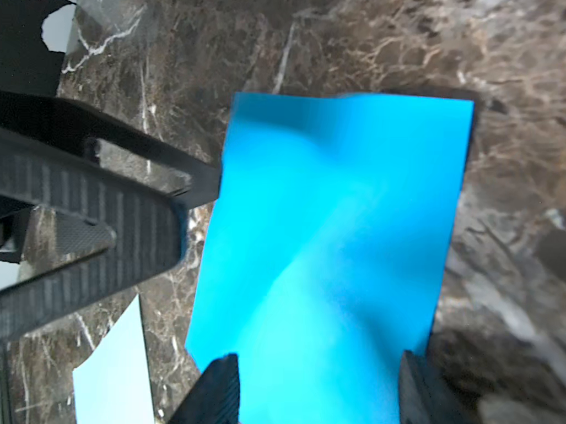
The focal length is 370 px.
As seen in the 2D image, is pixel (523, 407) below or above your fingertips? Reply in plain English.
Pixel (523, 407) appears below the fingertips in the 2D image.
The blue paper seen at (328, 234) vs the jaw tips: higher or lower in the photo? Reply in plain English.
In the photo, the blue paper seen at (328, 234) appears higher than the jaw tips.
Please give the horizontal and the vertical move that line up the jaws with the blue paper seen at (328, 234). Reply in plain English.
The offset is 0.1 in to the right and 0.5 in up.
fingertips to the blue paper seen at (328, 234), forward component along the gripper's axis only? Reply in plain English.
About 1.4 in along the axis.
